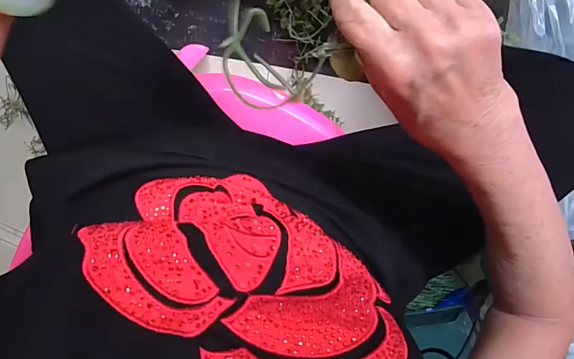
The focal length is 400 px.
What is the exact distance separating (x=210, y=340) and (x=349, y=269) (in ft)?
0.357

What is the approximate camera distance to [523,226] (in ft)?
0.794

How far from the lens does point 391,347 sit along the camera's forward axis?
21.1 centimetres

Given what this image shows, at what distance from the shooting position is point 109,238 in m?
0.198

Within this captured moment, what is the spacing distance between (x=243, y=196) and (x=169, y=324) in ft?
0.403

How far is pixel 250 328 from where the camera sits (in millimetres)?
200

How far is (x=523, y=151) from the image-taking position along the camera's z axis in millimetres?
222

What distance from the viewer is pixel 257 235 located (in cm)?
23.9

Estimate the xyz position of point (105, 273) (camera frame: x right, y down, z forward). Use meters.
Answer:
(-0.085, 0.049, 0.177)

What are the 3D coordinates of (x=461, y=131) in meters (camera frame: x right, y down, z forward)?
(0.102, -0.023, 0.215)

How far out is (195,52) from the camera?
0.707 meters

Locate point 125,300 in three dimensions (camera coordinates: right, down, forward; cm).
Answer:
(-7.2, 6.0, 17.3)

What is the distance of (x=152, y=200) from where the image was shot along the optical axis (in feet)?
0.878

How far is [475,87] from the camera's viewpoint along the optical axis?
0.648 ft
